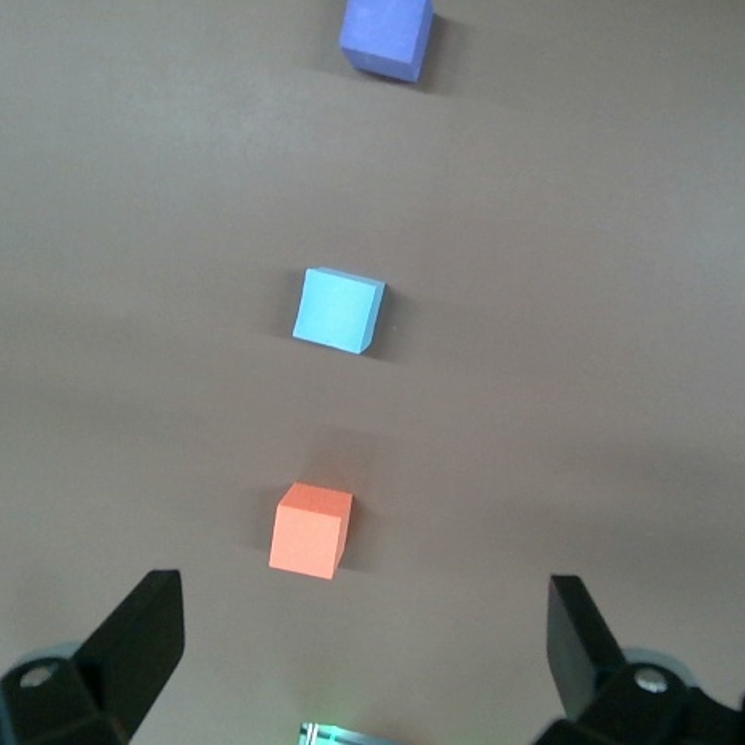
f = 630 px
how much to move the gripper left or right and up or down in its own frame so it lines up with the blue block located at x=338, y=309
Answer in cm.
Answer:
It's 4.9 cm to the left and 6.1 cm up.
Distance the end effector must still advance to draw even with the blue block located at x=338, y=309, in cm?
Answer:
37.6 cm more.
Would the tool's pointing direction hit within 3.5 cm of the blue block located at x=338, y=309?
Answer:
No.
